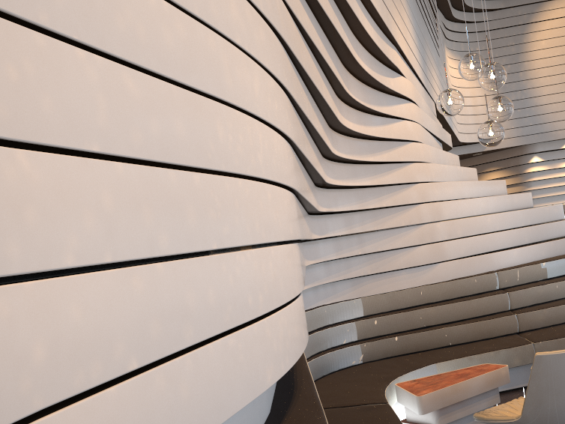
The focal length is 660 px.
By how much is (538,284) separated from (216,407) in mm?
5405

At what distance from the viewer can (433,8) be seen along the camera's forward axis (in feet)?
36.0

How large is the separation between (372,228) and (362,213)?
0.54 ft

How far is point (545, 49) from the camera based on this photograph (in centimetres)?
1330

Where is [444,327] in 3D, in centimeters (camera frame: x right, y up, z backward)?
(137, -98, -555)

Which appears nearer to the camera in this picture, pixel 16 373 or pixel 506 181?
pixel 16 373

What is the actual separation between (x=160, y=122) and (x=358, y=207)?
13.3ft

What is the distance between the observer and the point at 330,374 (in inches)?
202

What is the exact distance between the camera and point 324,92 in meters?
3.54

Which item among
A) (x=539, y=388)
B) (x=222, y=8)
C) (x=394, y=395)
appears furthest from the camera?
(x=394, y=395)

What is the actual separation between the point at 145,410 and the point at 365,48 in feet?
13.1

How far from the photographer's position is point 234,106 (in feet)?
5.70

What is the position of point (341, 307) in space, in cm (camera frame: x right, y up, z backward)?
(48, -78, -538)

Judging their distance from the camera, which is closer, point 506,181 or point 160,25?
point 160,25

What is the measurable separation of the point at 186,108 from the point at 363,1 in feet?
10.4

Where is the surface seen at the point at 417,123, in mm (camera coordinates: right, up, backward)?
(1193, 776, -5949)

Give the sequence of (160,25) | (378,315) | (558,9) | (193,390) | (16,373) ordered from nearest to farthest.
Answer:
(16,373) → (193,390) → (160,25) → (378,315) → (558,9)

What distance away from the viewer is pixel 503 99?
4.22m

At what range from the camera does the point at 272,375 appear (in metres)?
1.65

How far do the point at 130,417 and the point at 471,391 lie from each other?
3749 mm

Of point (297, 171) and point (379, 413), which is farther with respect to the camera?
point (379, 413)

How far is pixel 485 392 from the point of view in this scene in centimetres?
447

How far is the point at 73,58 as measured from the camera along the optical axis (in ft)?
3.46
